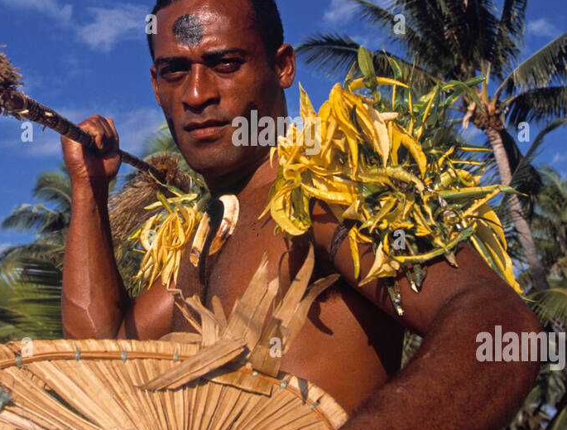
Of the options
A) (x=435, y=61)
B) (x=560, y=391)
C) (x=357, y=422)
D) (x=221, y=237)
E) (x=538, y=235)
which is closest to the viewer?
(x=357, y=422)

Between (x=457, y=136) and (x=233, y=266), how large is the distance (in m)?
0.75

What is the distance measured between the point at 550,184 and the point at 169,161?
25.5 meters

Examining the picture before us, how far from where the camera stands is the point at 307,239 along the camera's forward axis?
1806mm

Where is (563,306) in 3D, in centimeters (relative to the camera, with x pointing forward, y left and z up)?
(1161, -408, -134)

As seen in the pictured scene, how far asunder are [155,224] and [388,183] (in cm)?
142

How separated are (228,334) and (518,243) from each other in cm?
1171

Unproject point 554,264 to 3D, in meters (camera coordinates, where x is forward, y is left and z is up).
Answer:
(26.69, -9.14, -1.66)

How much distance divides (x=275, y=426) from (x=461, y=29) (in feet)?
49.3

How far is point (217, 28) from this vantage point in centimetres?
216

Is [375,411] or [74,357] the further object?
[74,357]

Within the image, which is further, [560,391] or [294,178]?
[560,391]

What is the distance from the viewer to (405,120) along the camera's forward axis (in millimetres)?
1780

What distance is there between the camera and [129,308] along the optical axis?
2630 millimetres

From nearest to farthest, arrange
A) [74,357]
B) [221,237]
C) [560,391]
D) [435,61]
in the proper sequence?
[74,357] < [221,237] < [435,61] < [560,391]

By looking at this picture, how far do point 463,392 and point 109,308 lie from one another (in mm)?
1505

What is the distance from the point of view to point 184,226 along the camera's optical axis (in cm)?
265

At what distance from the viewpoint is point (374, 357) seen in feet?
6.07

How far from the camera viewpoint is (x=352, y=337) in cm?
182

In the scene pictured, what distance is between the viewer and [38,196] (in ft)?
92.3

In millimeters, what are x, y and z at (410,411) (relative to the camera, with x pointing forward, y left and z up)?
(1218, -194, -298)

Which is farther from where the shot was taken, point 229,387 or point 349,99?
point 349,99

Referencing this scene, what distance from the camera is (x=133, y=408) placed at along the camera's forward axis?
140 centimetres
